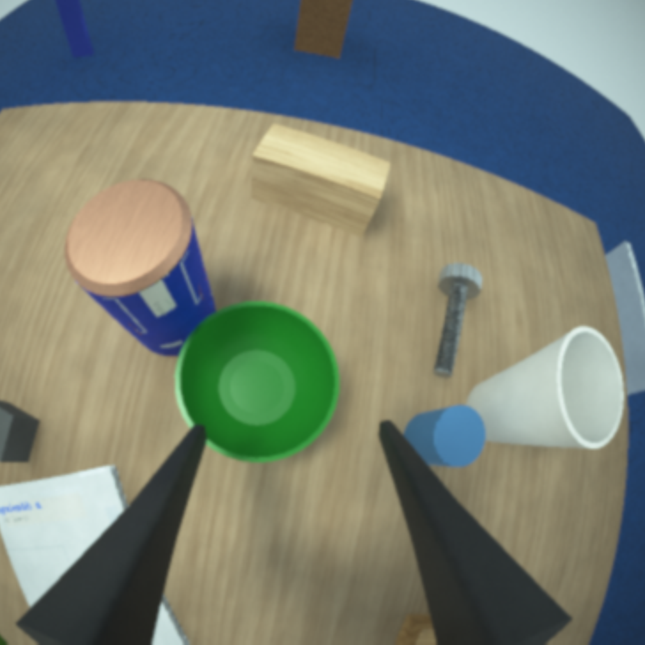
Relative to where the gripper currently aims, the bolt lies 13.8 cm right and 4.4 cm up.
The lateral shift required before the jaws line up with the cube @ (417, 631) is 9.2 cm right.
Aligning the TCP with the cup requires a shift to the right.
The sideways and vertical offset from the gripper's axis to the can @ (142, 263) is 6.4 cm left and 7.9 cm up.
